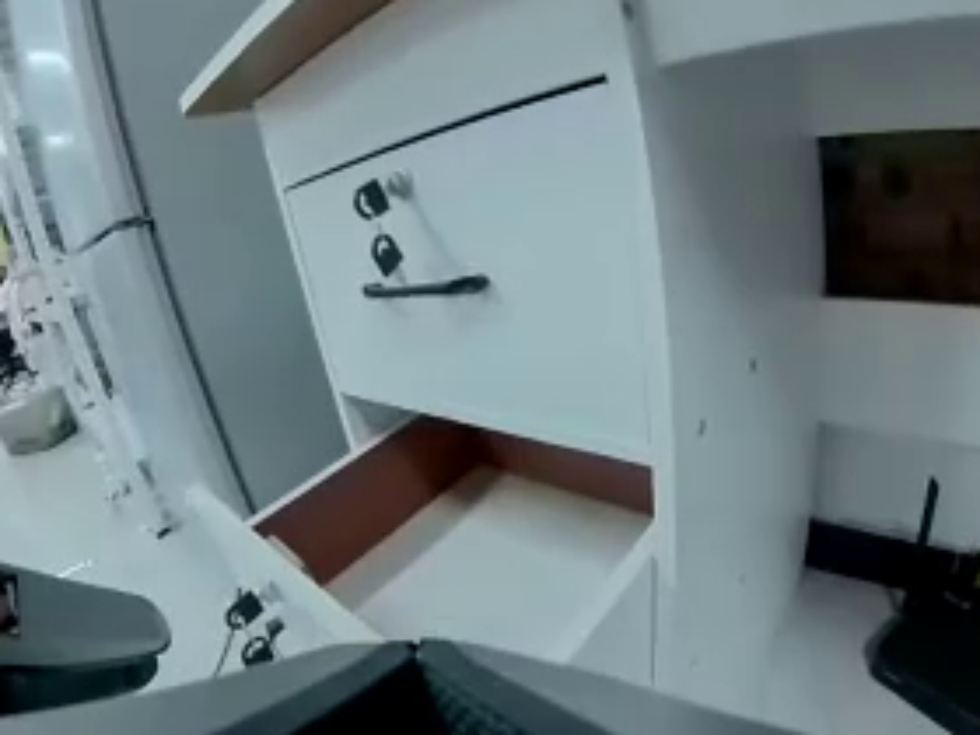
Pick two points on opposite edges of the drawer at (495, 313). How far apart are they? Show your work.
Physical size ≈ 18.1 cm
Opposite edges: (450, 130), (526, 436)
Size in pixels = √((526 - 450)² + (436 - 130)²) = 315 px
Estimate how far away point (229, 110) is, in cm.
39.5
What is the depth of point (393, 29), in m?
0.263
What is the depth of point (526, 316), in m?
0.280
